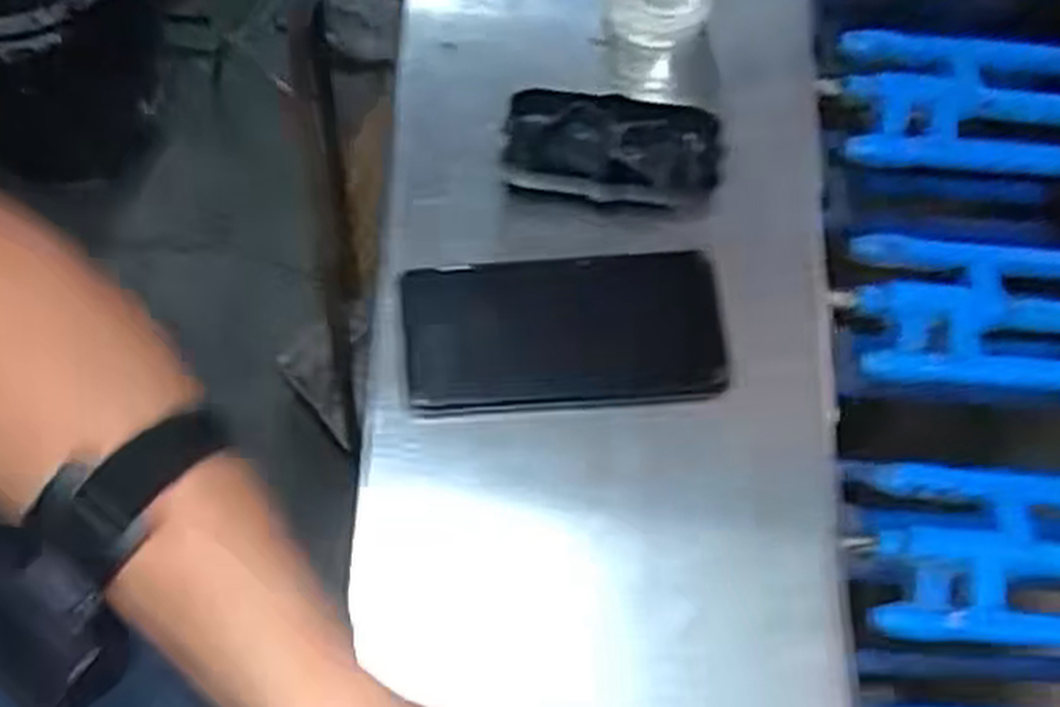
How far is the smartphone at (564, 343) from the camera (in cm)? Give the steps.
Opposite edges: (404, 345), (722, 323)
Actual span parallel to the image plane ≈ 16.1 cm
Apparent span = √((722 - 404)² + (345 - 323)²) = 319 px
Focal length ≈ 1030 px
Distance = focal length × actual span / apparent span = 1030 × 16.1 / 319 = 52.0 cm
